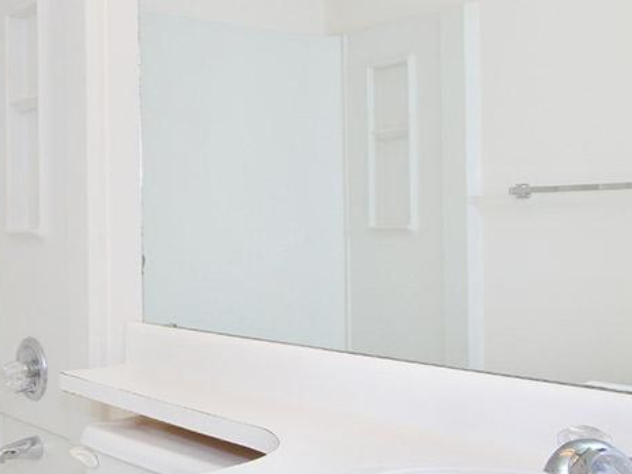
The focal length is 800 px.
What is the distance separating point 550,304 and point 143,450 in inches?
29.4

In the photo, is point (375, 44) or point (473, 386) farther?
point (375, 44)

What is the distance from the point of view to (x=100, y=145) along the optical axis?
2.00m

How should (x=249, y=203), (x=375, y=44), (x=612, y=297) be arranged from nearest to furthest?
(x=612, y=297) → (x=375, y=44) → (x=249, y=203)

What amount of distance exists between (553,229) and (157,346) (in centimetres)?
92

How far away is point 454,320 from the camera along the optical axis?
141cm

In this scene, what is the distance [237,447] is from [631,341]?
0.66 metres

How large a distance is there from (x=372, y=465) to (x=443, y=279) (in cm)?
41

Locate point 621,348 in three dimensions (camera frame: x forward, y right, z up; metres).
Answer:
(1.23, 0.40, -0.15)

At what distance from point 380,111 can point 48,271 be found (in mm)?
1157

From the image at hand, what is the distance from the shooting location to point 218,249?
6.04ft

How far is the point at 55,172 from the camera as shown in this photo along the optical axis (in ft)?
7.12

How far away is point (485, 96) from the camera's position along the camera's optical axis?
1393 mm

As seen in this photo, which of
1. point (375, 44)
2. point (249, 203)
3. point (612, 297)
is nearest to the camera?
point (612, 297)

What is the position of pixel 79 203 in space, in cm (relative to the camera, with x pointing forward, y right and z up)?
(207, -63, 9)

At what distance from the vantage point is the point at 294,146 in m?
1.72

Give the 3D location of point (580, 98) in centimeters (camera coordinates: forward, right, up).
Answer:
(128, 37, 20)

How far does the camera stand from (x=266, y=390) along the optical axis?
158cm

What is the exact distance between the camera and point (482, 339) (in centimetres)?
136

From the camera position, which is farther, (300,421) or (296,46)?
(296,46)

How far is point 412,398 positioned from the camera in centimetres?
137

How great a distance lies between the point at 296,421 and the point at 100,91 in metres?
1.06

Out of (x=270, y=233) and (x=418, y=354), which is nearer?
(x=418, y=354)
